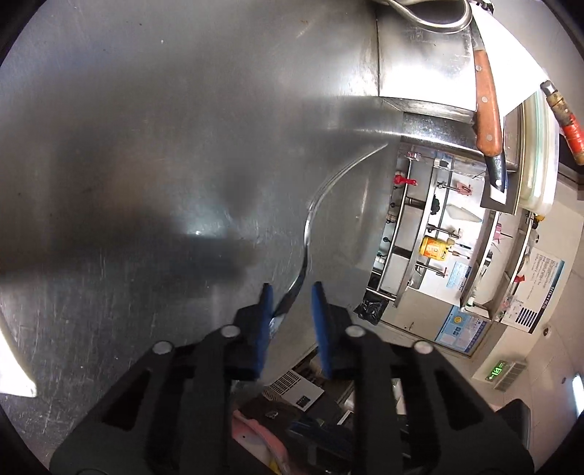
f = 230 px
Let me know whether the spot at (x=462, y=209) is farther from the camera than 35 inches.
Yes
Could you work out the distance between the spot at (x=303, y=139) and the spot at (x=291, y=61)?
2.1 inches
What is the direct line distance between the spot at (x=459, y=231) and the spot at (x=431, y=132)?
98.8 inches
Work out how far the spot at (x=236, y=236) is from the spot at (x=158, y=150).
2.5 inches
Tell me which of the spot at (x=291, y=61) and the spot at (x=431, y=132) is more distant from the lens.
The spot at (x=431, y=132)
